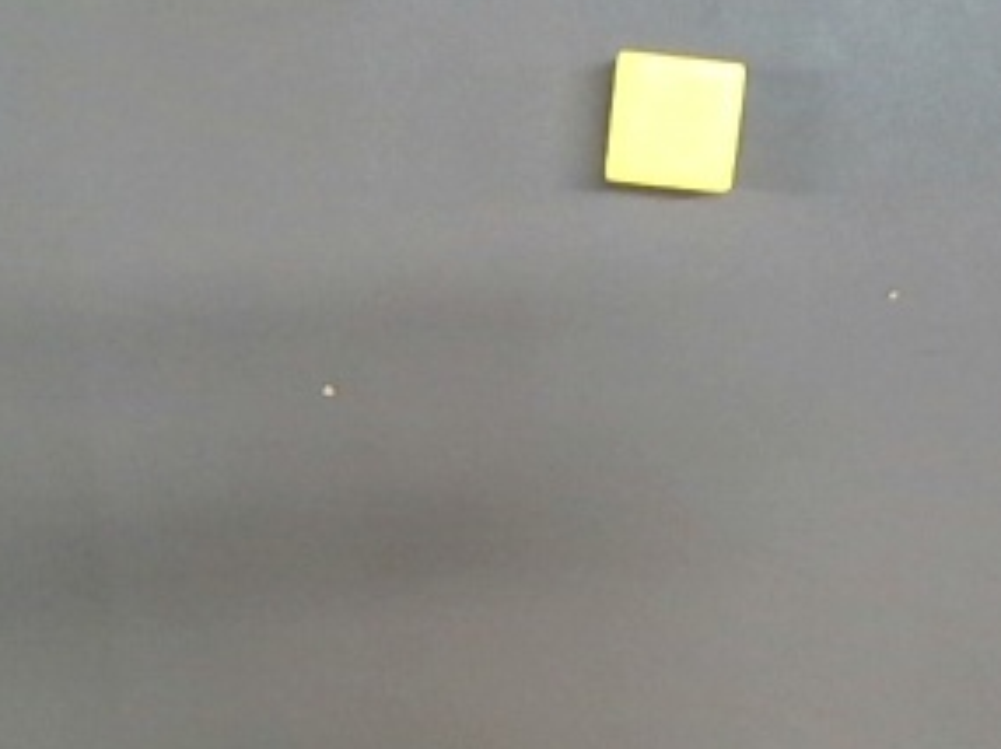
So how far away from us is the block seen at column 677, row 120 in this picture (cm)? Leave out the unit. 52.0
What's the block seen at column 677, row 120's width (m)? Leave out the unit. 0.052
